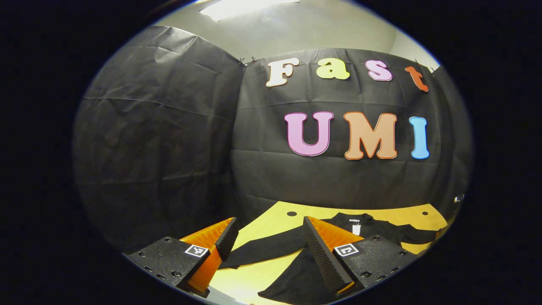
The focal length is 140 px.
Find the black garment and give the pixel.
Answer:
(381, 231)

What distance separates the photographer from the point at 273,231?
46.1 centimetres

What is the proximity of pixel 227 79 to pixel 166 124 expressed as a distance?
27.34 inches

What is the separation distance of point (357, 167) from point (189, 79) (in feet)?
3.77

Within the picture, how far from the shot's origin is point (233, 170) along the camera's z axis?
996 millimetres

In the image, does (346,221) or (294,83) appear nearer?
(346,221)

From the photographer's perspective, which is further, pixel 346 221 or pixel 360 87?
pixel 360 87

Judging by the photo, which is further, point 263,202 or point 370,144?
point 263,202

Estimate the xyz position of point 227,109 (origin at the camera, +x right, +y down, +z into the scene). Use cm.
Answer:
(-32.9, -38.1, 92.7)

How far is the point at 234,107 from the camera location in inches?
39.78

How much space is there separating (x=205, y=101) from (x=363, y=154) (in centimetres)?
102.2

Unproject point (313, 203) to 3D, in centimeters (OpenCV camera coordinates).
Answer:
(26.5, 34.7, 75.5)

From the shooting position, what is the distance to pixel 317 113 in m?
0.76

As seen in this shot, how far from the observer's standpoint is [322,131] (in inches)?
29.31

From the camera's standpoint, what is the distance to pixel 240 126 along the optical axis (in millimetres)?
1014

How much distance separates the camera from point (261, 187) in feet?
2.96

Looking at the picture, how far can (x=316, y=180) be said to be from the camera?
0.75 meters

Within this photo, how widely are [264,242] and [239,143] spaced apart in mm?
787
